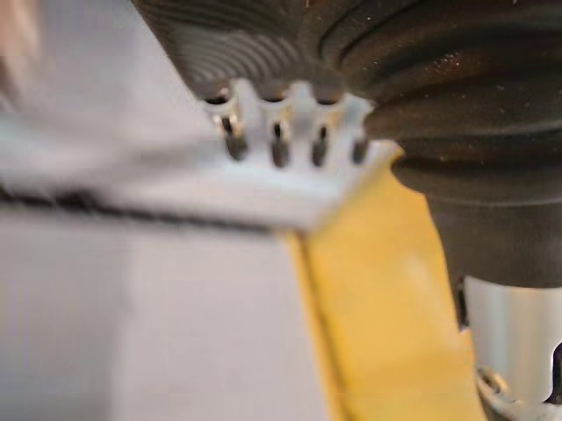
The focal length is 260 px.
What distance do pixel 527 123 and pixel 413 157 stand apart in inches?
1.21

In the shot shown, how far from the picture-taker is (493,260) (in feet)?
0.249

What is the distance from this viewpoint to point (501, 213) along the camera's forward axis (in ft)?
0.221

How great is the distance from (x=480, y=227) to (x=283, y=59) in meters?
0.077

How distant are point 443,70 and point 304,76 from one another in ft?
0.170

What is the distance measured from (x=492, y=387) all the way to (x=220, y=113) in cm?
17.1

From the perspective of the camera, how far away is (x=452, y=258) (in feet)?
0.294

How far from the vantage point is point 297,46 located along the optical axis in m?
0.079

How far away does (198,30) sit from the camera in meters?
0.074

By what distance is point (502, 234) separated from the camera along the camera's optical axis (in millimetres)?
70

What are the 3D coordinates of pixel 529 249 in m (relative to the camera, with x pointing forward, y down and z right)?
(0.066, 0.007, 0.060)

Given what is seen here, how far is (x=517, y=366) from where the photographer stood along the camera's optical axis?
0.091m

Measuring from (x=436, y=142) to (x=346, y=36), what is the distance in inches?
1.34

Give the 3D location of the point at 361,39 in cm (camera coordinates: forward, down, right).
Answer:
(6.1, -4.1, 1.7)

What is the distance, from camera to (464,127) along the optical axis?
0.185 feet

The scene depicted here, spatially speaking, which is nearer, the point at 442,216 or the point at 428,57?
the point at 428,57

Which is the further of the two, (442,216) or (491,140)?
(442,216)

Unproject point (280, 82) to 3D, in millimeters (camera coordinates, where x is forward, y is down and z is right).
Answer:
(98, -50, -3)

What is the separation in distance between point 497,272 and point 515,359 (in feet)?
0.125

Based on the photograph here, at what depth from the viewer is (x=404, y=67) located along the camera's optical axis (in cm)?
6.1
